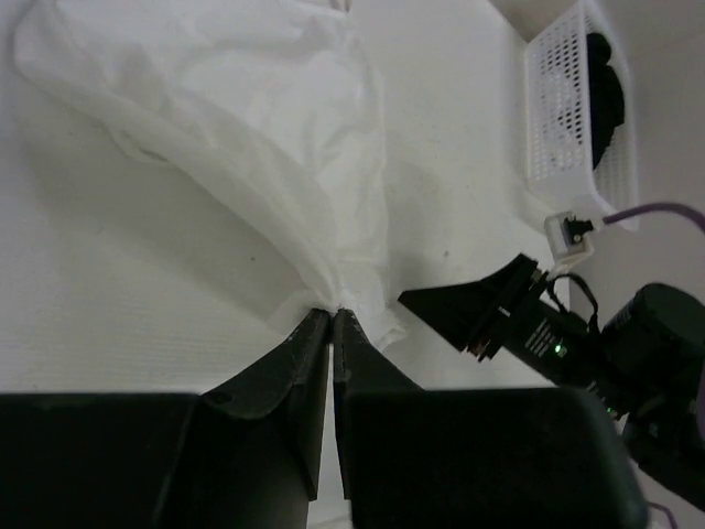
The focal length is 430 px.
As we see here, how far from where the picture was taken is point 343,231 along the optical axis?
1.346ft

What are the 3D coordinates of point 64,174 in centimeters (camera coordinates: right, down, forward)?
(-17.2, -5.9, 26.1)

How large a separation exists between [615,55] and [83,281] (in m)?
0.91

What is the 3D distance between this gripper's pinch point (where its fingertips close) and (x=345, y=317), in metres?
0.02

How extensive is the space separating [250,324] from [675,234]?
740 mm

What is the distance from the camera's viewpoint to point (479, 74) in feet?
2.02

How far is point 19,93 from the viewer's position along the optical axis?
249 mm

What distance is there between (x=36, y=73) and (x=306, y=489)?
294mm

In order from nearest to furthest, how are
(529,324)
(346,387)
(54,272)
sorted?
(346,387)
(54,272)
(529,324)

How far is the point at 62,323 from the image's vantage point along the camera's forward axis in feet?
0.83

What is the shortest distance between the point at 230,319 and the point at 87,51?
0.20m

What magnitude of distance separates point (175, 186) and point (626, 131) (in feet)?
2.70

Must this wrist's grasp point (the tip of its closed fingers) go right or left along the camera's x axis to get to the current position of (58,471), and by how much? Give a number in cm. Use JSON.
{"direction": "left", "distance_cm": 1.6}

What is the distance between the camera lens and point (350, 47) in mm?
440

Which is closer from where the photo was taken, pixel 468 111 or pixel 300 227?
pixel 300 227

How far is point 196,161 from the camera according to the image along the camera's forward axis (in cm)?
31.0

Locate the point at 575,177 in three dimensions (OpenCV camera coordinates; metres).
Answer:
(0.331, -0.133, 0.611)

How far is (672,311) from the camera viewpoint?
0.973 feet

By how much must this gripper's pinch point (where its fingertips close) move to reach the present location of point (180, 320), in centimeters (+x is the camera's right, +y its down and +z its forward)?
(-11.1, 1.8, 15.1)

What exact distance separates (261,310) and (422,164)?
0.27 m

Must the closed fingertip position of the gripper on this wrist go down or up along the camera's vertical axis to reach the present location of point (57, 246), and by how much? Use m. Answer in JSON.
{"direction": "up", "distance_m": 0.031}

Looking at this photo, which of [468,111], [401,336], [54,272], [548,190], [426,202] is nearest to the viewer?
[54,272]

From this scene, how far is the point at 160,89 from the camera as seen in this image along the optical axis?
0.30 m

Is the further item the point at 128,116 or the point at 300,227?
the point at 300,227

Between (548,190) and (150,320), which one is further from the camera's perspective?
(548,190)

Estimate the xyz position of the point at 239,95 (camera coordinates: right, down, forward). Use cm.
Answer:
(-8.5, -14.2, 34.7)

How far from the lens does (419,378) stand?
0.47 metres
